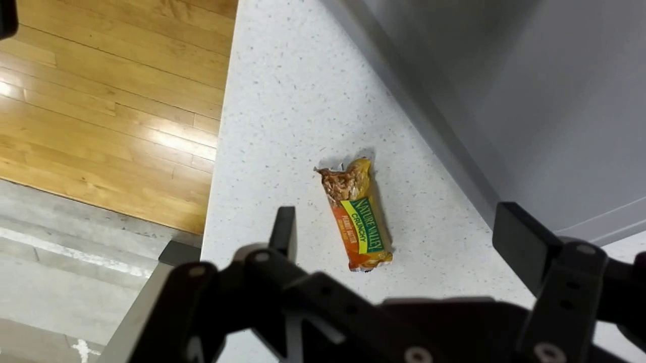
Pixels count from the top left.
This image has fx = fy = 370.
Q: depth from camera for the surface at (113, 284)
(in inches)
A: It's 73.0 inches away.
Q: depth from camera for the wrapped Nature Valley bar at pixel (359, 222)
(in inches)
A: It's 12.8 inches away.
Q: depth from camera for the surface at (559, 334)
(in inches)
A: It's 2.9 inches away.
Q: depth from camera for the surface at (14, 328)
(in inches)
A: It's 86.1 inches away.
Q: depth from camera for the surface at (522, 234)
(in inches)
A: It's 5.4 inches away.
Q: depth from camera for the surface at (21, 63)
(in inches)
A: It's 48.7 inches away.
